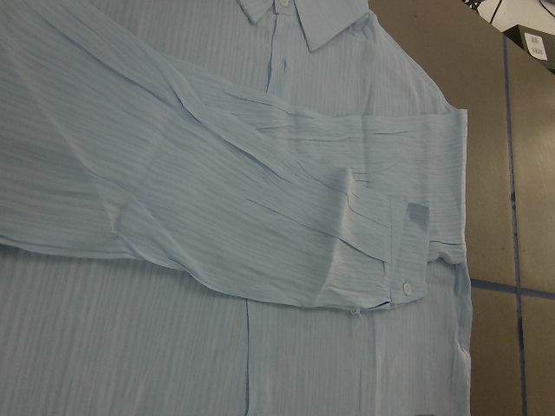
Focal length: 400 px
Input: Work out whether the spot at pixel (310, 77) or the spot at pixel (72, 203) is the more distant one.
Output: the spot at pixel (310, 77)
Input: Work out whether the spot at pixel (131, 174) or the spot at pixel (457, 224) is the more distant one.
Output: the spot at pixel (457, 224)
Input: Work out whether the spot at pixel (8, 77) or the spot at pixel (508, 48) is the more distant one.
Output: the spot at pixel (508, 48)
Input: What's the camera's distance to the spot at pixel (4, 122)?
Output: 239 millimetres
Input: In three-dimensional space, how far apart are the spot at pixel (72, 203) and the spot at pixel (4, 122)?
Output: 60 millimetres
Input: Roughly how far is the spot at pixel (310, 77) from the spot at pixel (8, 77) in the actual scene?
Output: 247 millimetres
